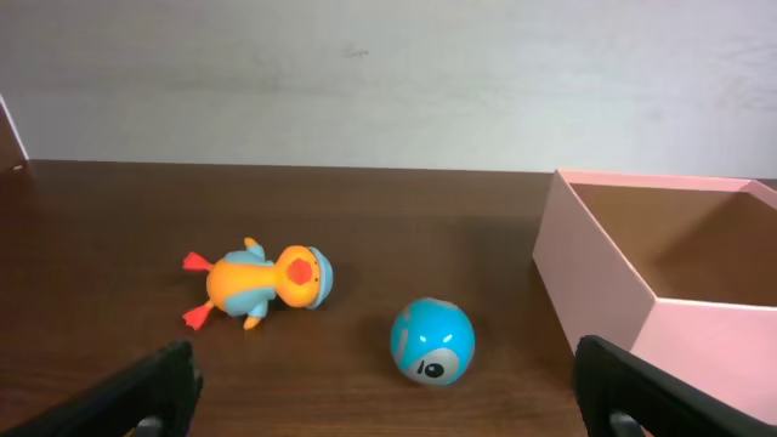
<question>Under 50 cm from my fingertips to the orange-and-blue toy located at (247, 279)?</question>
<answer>yes</answer>
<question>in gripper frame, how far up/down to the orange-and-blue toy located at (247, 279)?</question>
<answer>10.8 cm down</answer>
